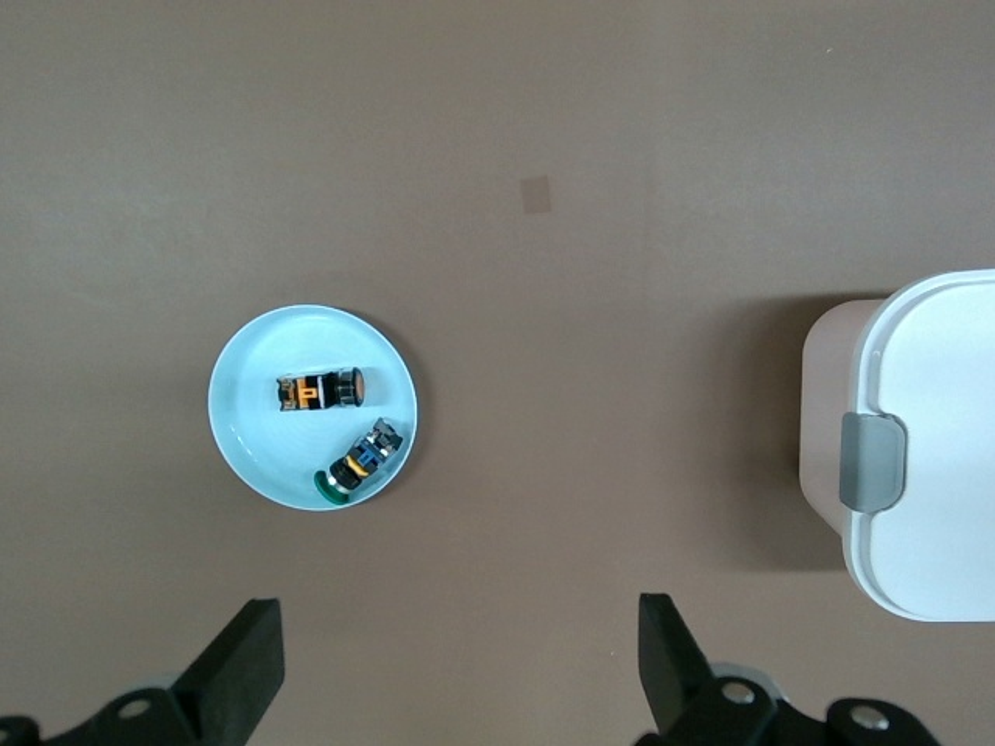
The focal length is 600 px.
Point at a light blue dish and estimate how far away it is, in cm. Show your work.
Location: (257, 443)
Edges: (209, 407), (417, 407)
Apparent size = 417 - 209 = 208 px
Real size ~ 18.4 cm
Distance from the camera = focal length * real size / apparent size = 600 * 18.4 / 208 = 53.1 cm
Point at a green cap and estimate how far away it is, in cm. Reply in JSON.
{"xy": [359, 459], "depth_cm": 51.6}
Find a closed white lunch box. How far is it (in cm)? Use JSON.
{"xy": [935, 467], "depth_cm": 38.3}
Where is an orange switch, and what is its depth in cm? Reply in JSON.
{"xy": [319, 389], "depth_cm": 50.5}
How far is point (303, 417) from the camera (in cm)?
54.5
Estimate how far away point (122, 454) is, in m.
0.557
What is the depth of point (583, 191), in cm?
51.0
